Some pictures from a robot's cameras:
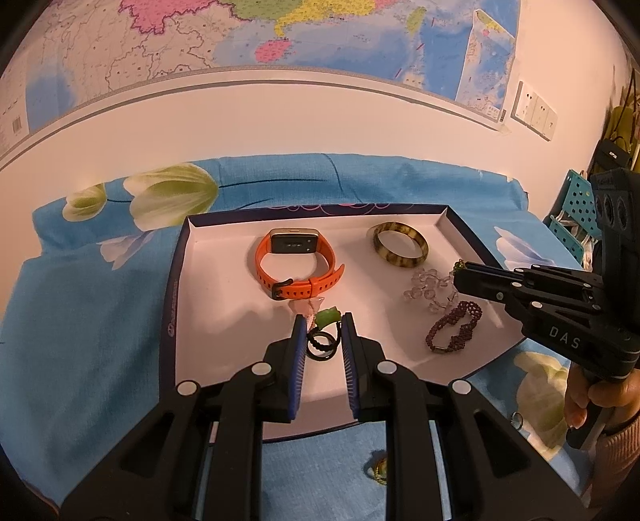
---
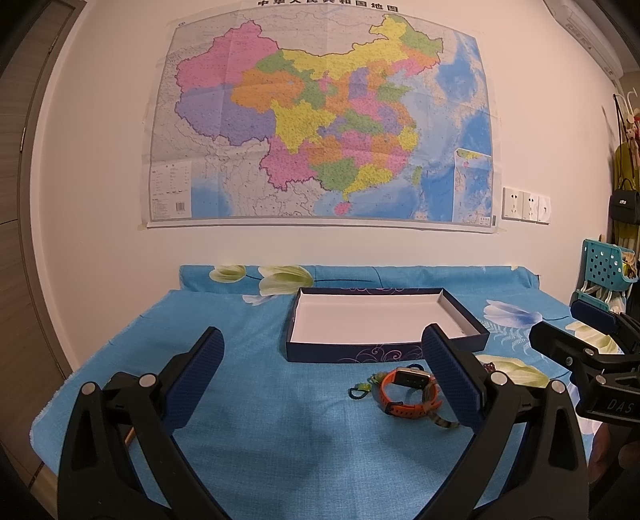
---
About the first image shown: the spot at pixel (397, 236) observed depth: 263 mm.
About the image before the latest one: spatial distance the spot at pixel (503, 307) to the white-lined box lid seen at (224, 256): 279 mm.
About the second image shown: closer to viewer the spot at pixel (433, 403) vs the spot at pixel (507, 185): The spot at pixel (433, 403).
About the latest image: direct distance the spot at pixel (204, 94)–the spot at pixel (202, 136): 115 mm.
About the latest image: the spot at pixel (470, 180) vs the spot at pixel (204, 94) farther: The spot at pixel (470, 180).
